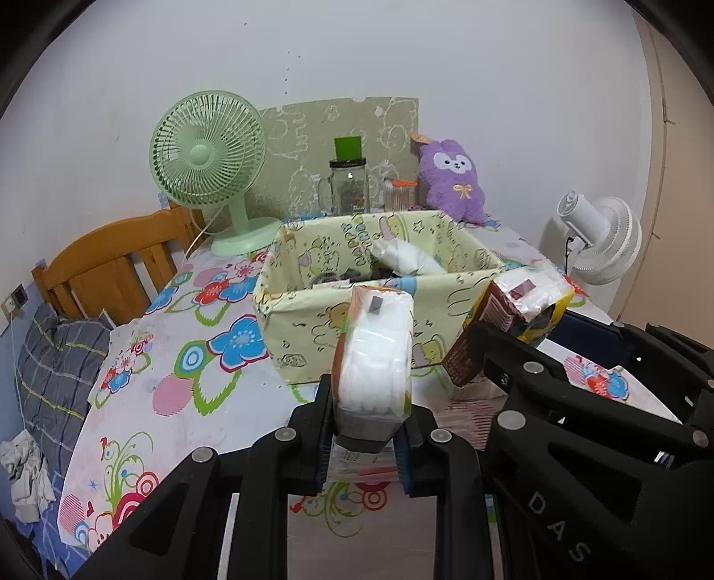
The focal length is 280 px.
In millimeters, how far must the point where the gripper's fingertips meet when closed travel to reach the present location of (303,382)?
125

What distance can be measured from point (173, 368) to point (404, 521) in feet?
0.928

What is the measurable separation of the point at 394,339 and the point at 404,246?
7.24 inches

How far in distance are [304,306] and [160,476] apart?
0.201 metres

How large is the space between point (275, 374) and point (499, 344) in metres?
0.213

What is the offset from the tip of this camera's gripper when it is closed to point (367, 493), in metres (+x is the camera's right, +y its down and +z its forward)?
(0.005, 0.091, 0.030)

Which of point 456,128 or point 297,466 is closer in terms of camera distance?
point 297,466

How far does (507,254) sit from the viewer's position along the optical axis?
1.378 feet

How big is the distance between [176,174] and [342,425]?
18.65 inches

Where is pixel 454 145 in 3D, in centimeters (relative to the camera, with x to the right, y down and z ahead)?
(22.3, -39.3, 53.5)

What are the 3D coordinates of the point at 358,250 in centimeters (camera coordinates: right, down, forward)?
(-0.2, -7.2, 31.9)

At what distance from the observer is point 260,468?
0.203 ft

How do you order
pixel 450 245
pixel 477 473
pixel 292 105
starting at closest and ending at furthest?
pixel 477 473 < pixel 450 245 < pixel 292 105

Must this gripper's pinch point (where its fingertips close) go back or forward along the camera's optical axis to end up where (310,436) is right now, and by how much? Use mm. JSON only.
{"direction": "back", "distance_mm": 51}

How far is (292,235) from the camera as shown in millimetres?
296

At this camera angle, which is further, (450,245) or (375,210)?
(375,210)

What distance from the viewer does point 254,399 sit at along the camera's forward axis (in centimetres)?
22.9

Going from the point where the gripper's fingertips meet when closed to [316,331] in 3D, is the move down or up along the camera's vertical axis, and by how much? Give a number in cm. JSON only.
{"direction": "up", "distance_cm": 2.1}

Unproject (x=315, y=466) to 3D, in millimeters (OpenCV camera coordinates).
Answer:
(-13, 45, 70)

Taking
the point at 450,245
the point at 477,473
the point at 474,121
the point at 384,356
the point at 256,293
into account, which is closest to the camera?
the point at 477,473

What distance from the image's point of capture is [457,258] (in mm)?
266

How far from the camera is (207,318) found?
1.094ft

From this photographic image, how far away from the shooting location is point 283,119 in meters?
0.495

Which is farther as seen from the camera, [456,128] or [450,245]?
[456,128]

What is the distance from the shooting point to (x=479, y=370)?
0.396ft

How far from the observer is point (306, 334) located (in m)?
0.196

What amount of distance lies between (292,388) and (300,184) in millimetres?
526
